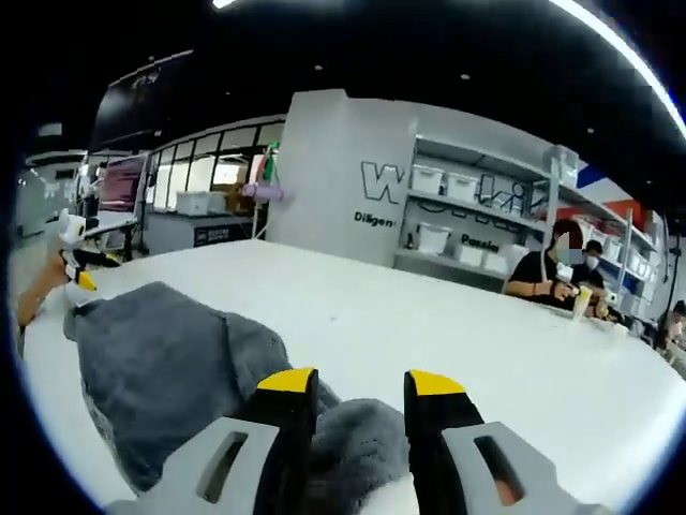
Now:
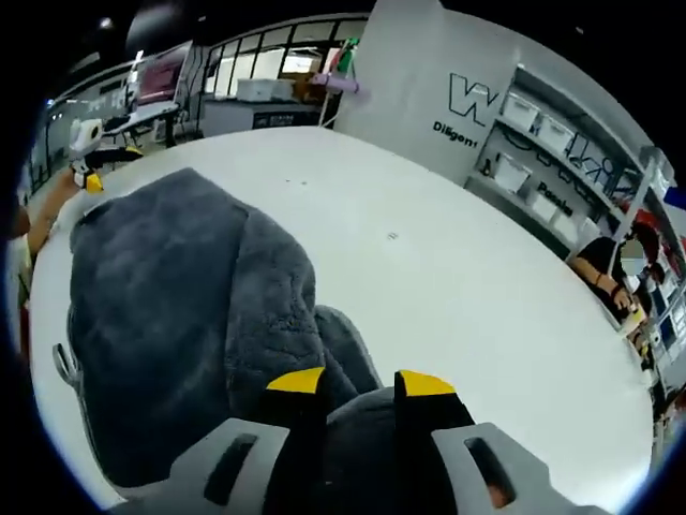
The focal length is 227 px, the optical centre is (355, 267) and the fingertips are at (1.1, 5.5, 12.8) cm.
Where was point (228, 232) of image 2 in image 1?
[212, 329]
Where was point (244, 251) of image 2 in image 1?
[235, 334]
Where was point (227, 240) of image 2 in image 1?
[210, 336]
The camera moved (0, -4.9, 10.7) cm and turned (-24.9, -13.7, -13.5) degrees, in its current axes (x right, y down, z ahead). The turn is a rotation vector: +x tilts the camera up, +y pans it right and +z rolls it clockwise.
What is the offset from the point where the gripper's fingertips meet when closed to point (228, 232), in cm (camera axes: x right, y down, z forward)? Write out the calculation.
In image 1: (212, 329)
Lens distortion: too large to triangulate
Depth ≈ 25.2 cm
Right of the camera ≈ -16.0 cm
Down from the camera ≈ -4.5 cm
From the fingertips = (right, down, depth) - fingertips = (-16.0, -4.5, 25.2) - (1.1, 5.5, 12.8) = (-17.1, -10.0, 12.4) cm
Between the fingers? no
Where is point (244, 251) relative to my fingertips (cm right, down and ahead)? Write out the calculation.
In image 1: (235, 334)
Lens distortion: too large to triangulate
Depth ≈ 18.4 cm
Right of the camera ≈ -9.8 cm
Down from the camera ≈ -1.4 cm
From the fingertips = (right, down, depth) - fingertips = (-9.8, -1.4, 18.4) - (1.1, 5.5, 12.8) = (-10.9, -6.9, 5.6) cm
Between the fingers? no
